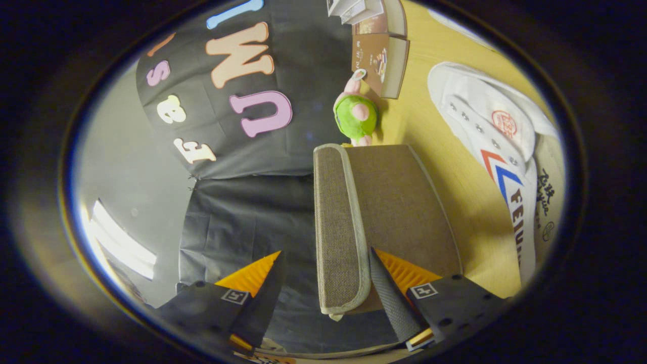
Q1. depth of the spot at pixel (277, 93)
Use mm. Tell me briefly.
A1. Along the camera's viewing axis, the spot at pixel (277, 93) is 630 millimeters out.

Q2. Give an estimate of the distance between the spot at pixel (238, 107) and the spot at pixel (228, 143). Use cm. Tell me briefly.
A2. Between the spot at pixel (238, 107) and the spot at pixel (228, 143), the distance is 30.6 centimeters.

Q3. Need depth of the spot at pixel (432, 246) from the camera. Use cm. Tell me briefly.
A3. The depth of the spot at pixel (432, 246) is 15.4 centimeters.

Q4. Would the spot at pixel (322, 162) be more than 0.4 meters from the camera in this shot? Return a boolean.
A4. false

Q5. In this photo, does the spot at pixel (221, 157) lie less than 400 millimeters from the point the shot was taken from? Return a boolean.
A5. false

